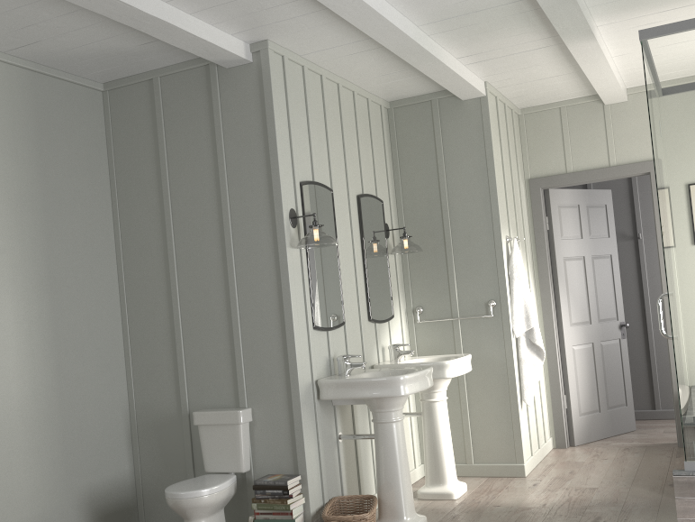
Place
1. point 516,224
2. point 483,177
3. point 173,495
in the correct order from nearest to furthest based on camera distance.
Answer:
point 173,495
point 483,177
point 516,224

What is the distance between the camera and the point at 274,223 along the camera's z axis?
4.36m

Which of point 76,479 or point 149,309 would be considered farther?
point 149,309

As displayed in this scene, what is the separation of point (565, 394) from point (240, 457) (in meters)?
3.20

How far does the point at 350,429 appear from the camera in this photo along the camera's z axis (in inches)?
189

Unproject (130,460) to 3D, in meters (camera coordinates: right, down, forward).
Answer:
(-1.30, 1.19, 4.71)

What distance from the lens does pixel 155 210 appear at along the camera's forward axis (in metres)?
4.70

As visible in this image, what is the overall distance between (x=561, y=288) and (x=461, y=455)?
169 centimetres

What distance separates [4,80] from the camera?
4184mm

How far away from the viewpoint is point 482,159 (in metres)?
5.69

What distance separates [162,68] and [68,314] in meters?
1.52

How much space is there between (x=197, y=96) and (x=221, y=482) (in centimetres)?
216

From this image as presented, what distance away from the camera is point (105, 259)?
4.73m

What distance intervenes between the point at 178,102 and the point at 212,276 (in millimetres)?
1035

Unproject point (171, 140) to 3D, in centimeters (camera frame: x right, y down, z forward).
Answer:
(-103, -70, 466)

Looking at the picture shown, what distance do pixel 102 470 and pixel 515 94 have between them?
3976 millimetres

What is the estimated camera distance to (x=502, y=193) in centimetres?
582

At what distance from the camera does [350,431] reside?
480 cm

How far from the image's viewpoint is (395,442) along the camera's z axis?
14.5 ft

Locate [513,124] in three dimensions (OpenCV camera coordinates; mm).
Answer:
(1320, -1078, 6374)

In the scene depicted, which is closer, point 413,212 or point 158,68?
point 158,68

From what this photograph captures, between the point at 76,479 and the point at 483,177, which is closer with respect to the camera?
the point at 76,479

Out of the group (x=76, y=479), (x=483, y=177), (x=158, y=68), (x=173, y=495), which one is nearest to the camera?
(x=173, y=495)
